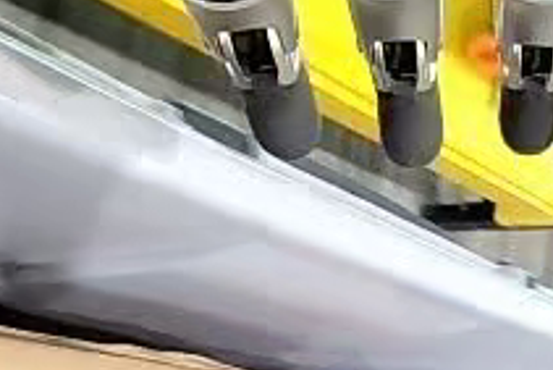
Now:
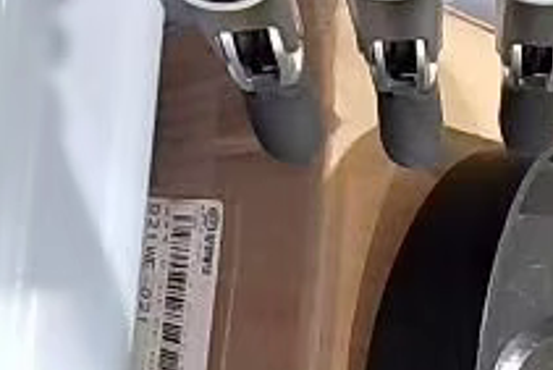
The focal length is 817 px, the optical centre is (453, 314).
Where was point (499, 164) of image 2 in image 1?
out of view
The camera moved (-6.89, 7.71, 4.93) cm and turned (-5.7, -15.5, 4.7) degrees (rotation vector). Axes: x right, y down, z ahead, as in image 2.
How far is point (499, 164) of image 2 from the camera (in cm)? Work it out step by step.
Match in image 1: out of view, so can't triangulate
Depth ~ 20.8 cm
